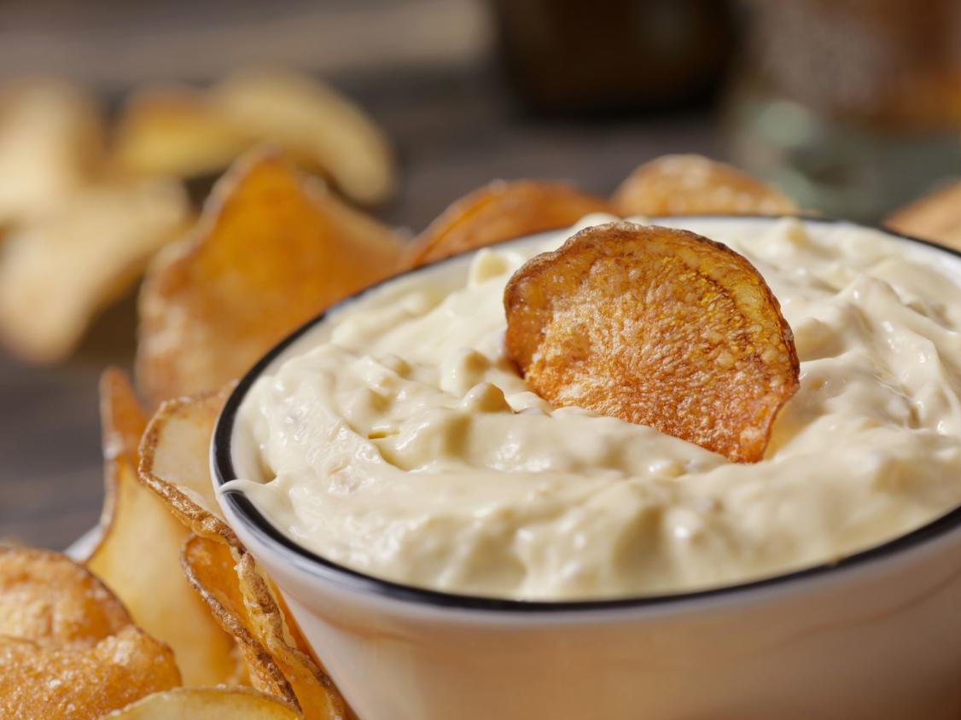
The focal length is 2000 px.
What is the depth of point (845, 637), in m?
0.212
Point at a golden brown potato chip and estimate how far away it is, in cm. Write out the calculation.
Pixel: (152, 551)
Opposite edges: (101, 380), (198, 682)
Size in the image = sqrt((198 - 101)^2 + (682 - 380)^2) = 317 px
Real size: about 4.5 cm
Distance from the camera = focal length * real size / size in the image = 2000 * 4.5 / 317 = 28.4 cm
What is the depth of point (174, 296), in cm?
31.6
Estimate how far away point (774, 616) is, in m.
0.207
